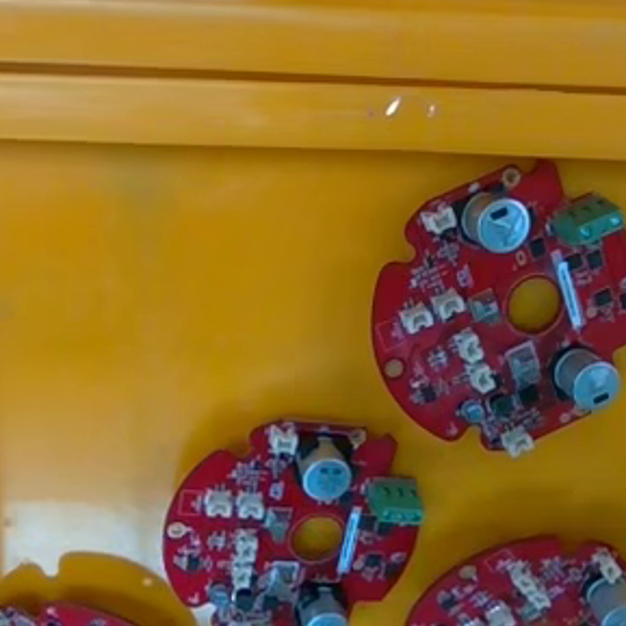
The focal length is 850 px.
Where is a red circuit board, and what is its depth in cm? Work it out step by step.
Location: (432, 323)
Edge pixels: (421, 422), (578, 199)
Size in the image = sqrt((578 - 421)**2 + (422 - 199)**2) = 273 px
Actual size ~ 8.6 cm
Distance from the camera = focal length * actual size / size in the image = 850 * 8.6 / 273 = 26.8 cm
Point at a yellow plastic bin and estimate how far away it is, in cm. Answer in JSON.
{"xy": [81, 170], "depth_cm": 26.1}
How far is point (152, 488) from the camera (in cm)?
30.0
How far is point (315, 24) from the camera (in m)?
0.189
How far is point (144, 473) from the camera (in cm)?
29.8
